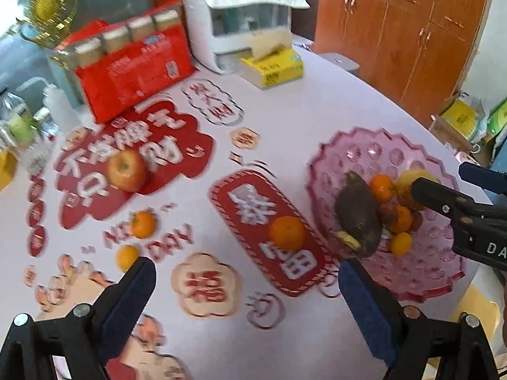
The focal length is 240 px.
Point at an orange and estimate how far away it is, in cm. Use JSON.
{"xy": [287, 233], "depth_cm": 29.3}
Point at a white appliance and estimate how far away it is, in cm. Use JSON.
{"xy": [245, 15], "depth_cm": 47.8}
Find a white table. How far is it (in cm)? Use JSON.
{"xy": [324, 116], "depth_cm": 47.4}
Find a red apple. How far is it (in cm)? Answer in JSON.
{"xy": [128, 169], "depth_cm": 34.2}
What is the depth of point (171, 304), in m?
0.274
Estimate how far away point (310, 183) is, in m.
0.289
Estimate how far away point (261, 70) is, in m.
0.497
